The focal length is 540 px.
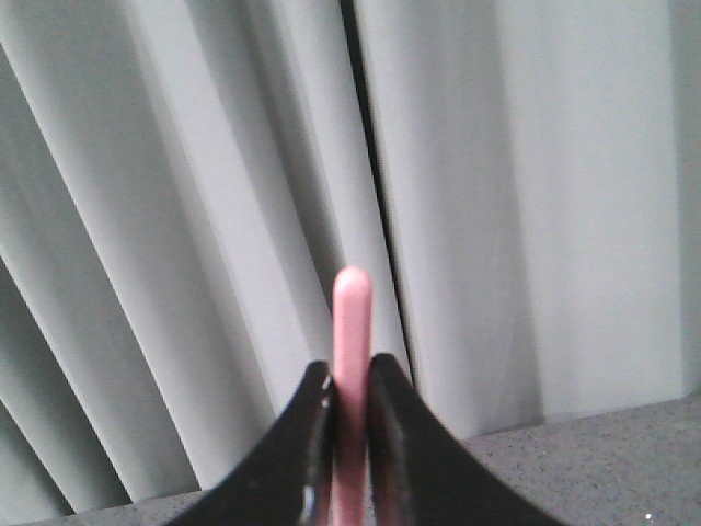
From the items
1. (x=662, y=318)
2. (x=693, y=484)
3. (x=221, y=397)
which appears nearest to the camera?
(x=693, y=484)

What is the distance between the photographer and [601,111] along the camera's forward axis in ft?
1.365

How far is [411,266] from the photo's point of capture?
456 mm

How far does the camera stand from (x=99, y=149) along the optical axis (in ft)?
1.452

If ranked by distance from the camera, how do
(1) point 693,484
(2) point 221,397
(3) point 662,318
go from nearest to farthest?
1. (1) point 693,484
2. (3) point 662,318
3. (2) point 221,397

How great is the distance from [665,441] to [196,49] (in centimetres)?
48.3

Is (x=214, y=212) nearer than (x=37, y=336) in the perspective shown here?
Yes

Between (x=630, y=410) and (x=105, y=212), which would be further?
(x=630, y=410)

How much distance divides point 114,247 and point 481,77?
1.090 feet

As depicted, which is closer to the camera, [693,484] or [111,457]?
[693,484]

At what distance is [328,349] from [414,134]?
21.1 cm

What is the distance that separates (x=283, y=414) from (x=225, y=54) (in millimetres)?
367

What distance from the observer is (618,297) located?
0.476 metres

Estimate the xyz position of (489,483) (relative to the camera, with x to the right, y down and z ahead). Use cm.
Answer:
(1.8, 2.9, 6.8)

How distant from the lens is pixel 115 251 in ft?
1.525

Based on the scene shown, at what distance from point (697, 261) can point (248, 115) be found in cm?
38.6

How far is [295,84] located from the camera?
415mm

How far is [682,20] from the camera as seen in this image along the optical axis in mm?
379

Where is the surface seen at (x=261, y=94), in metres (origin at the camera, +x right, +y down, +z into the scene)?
(-0.067, -0.122, 0.423)

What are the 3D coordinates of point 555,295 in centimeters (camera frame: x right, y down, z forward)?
(19.3, 4.2, 50.0)

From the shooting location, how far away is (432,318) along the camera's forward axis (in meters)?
0.476

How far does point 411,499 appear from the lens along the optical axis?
0.064 m

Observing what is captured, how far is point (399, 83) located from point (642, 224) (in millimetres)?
229
